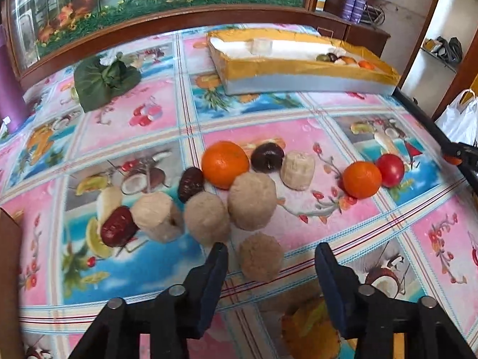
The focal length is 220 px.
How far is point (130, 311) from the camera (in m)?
0.06
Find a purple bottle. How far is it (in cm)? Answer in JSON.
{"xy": [356, 11], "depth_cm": 94.0}
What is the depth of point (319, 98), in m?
0.26
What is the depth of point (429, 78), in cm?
92.5
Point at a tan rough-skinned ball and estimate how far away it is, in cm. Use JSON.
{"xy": [251, 201], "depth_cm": 12.9}
